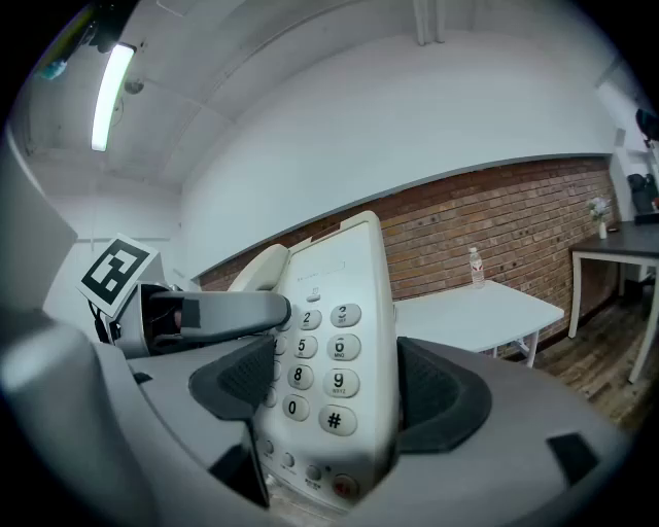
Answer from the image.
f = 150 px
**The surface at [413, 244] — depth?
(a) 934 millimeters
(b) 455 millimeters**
a

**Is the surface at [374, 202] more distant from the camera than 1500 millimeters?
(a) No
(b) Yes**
a

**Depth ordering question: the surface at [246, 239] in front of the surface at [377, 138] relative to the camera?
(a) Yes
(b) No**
b

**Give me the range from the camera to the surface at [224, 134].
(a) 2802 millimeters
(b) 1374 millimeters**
b

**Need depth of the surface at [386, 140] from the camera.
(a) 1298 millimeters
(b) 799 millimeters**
b

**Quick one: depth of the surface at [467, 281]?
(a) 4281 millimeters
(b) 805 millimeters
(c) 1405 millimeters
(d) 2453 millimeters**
b

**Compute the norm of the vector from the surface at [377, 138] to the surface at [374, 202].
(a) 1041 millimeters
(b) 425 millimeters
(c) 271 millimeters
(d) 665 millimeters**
b

